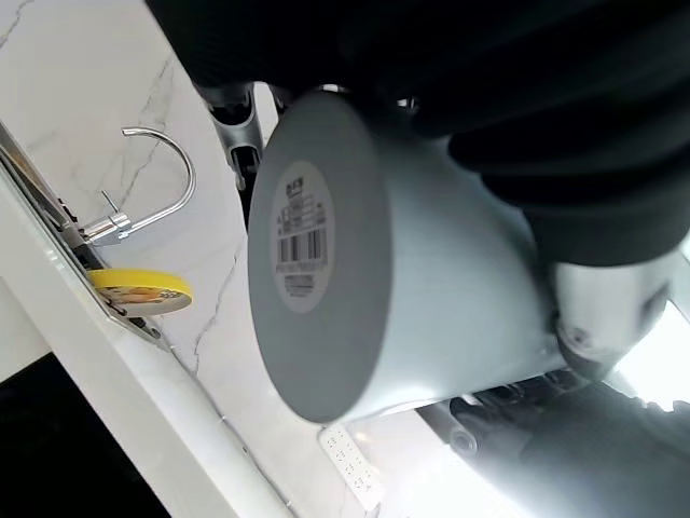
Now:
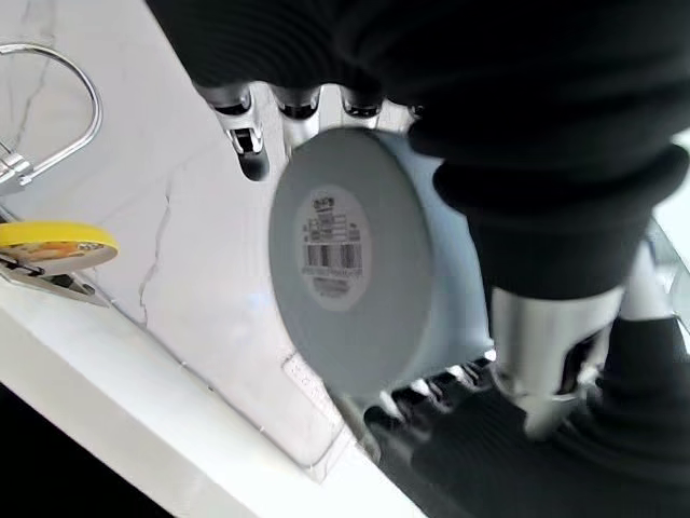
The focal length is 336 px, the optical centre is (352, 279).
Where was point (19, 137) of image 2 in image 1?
[124, 200]
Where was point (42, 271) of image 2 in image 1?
[125, 312]
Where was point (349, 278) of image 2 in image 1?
moved
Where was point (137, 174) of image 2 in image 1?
[213, 236]
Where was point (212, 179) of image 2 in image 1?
hidden
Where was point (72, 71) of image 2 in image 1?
[176, 152]
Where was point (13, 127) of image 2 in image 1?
[120, 192]
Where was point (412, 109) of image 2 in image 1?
on the gripper
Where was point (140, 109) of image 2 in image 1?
[225, 184]
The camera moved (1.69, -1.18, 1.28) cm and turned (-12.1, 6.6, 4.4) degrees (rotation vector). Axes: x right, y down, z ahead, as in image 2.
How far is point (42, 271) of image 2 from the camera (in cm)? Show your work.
In image 1: (125, 312)
Lens distortion: small
With the camera's turn undone = (125, 312) rotated by (12.1, -6.6, -4.4) degrees = (66, 261)
Shift in x = 66 - 42 = 24 px
Pixels from centre = 66 - 352 = -286 px
Depth = (focal length * move right - pixels from centre * move ahead) / shift = (336 * 1.69 - (-286) * 1.28) / 24 = (567.84 - (-366.08)) / 24 = 933.92 / 24 = 38.9 cm
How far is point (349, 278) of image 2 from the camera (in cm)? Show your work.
In image 1: it moved, so can't triangulate
Depth ~ 11.6 cm
